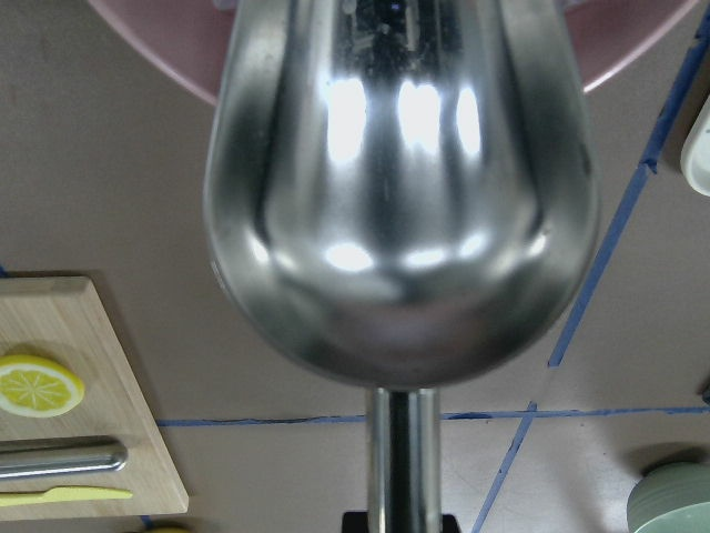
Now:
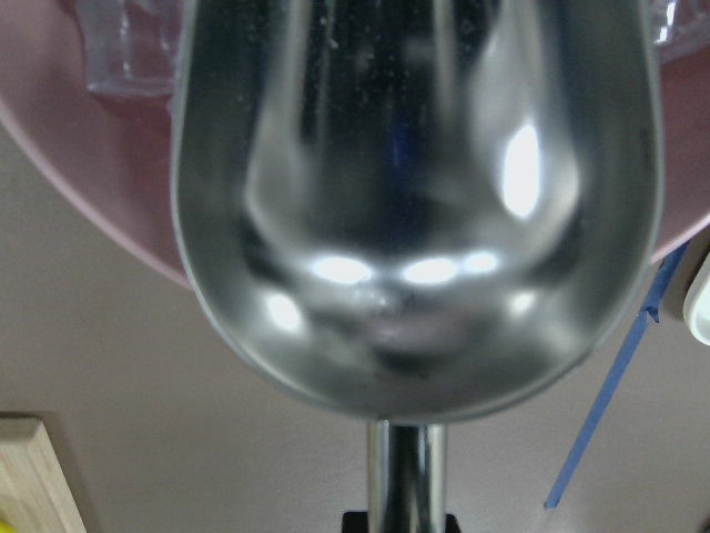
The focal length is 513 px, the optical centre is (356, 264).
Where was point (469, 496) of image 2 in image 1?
hidden
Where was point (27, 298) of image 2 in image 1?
[66, 158]
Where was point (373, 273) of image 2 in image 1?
moved
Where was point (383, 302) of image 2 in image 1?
moved
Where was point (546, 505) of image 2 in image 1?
[549, 364]
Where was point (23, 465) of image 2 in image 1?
[78, 317]
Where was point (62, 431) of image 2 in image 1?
[109, 289]
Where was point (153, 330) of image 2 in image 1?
[180, 189]
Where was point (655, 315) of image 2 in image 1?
[653, 167]
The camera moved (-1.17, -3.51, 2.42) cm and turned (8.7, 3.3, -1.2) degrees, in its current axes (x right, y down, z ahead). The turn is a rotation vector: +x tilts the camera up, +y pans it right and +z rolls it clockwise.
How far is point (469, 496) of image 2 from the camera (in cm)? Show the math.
Same point in image 1: hidden, so can't triangulate
Depth by eye ≈ 37.3 cm
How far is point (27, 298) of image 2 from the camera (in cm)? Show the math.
Same point in image 1: (66, 158)
Lens distortion: small
With the camera's turn undone = (66, 158) rotated by (-8.7, -3.3, 1.2) degrees = (34, 229)
Shift in y = 229 − 298 = -69 px
Pixels from centre = 229 − 264 = -35 px
Depth = (focal length × move down − pixels from centre × move ahead) ÷ shift = (513 × (-3.51) − (-35) × 2.42) ÷ (-69) = (-1800.63 − (-84.7)) ÷ (-69) = -1715.93 ÷ (-69) = 24.9 cm
